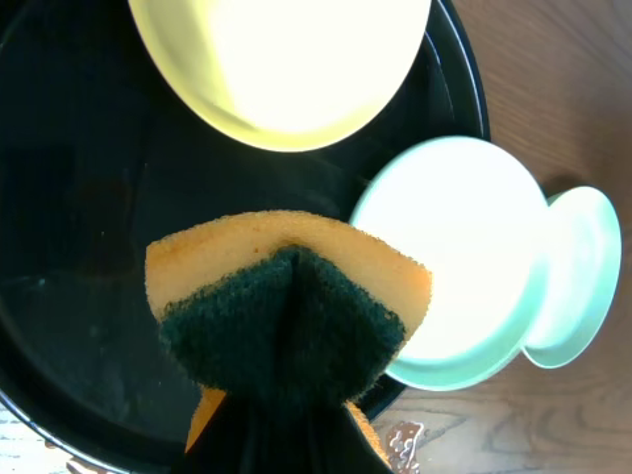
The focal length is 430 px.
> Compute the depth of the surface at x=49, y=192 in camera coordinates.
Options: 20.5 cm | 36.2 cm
20.5 cm
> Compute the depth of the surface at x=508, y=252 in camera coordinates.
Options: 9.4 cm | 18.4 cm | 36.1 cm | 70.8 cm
36.1 cm
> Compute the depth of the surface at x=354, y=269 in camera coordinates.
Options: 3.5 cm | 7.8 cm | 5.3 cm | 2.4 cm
7.8 cm
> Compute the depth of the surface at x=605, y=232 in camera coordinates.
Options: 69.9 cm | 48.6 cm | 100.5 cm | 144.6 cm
48.6 cm
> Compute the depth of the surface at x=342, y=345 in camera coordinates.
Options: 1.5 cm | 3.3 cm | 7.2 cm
7.2 cm
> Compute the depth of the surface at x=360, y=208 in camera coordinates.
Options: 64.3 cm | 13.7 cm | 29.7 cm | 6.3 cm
29.7 cm
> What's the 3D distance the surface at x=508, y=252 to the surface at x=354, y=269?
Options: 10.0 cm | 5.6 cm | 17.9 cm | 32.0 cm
32.0 cm
